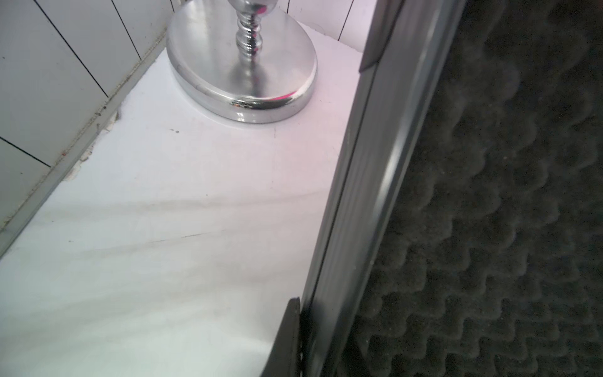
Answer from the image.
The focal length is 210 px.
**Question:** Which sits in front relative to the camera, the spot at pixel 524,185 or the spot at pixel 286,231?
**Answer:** The spot at pixel 524,185

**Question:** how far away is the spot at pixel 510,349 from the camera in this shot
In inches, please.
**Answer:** Approx. 4.0 in

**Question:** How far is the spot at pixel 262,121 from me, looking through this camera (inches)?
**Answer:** Approx. 8.1 in

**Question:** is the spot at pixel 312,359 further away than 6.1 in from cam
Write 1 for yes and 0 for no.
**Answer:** 0

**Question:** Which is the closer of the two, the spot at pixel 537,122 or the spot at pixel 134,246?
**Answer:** The spot at pixel 537,122

